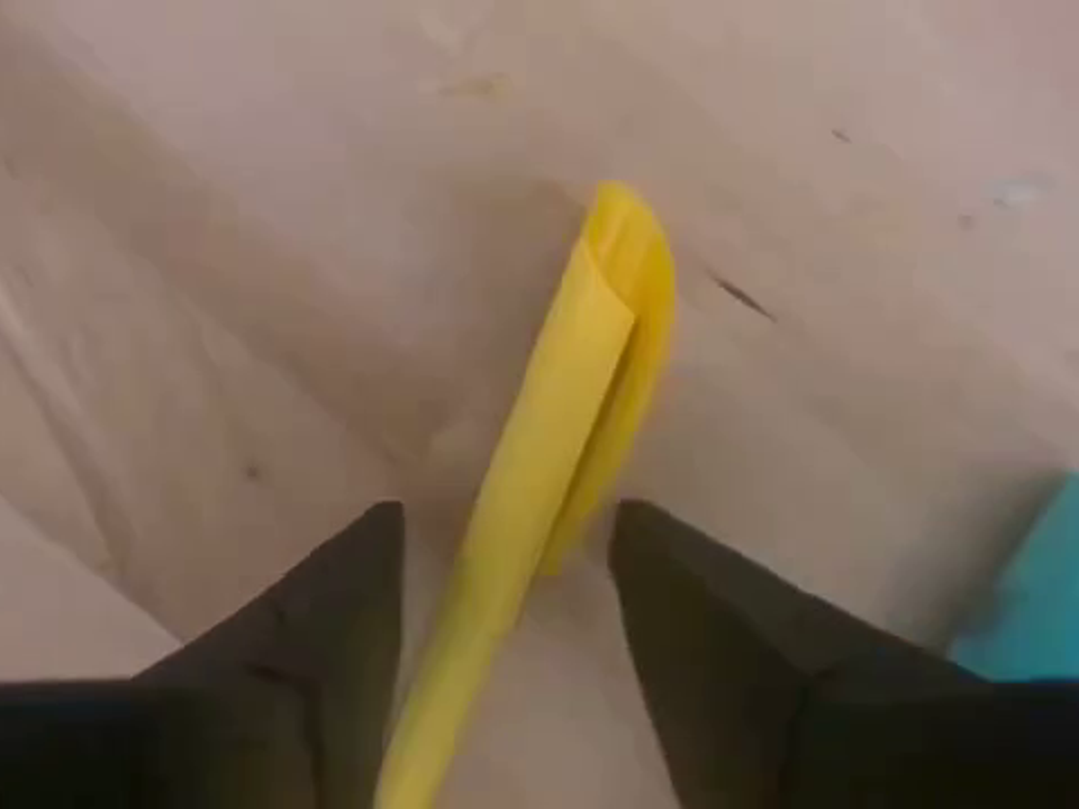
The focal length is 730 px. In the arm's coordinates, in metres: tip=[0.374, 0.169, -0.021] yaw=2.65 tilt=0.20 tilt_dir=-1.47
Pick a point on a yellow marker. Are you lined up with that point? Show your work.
Yellow marker: pixel (567, 428)
Going straight down, the gripper lands at: (517, 531)
Gap right in the picture ≈ 0.007 m
Gap up in the picture ≈ 0.019 m
Picture right, in the arm's axes = (cos(yaw), sin(yaw)) = (cos(2.65), sin(2.65)) = (-0.882, 0.472)
Picture up, in the arm's axes = (-sin(yaw), cos(yaw)) = (-0.472, -0.882)
Move = gap right × picture right + gap up × picture up = 0.007 × (-0.882, 0.472) + 0.019 × (-0.472, -0.882) = (-0.015, -0.013) m
Goal = tip + move = (0.374, 0.169) + (-0.015, -0.013) = (0.359, 0.156) m
Length of the move = √((-0.015)² + (-0.013)²) = 0.01985 m
Lined up (within 0.02 m)? 0.01985 < 0.02, so yes
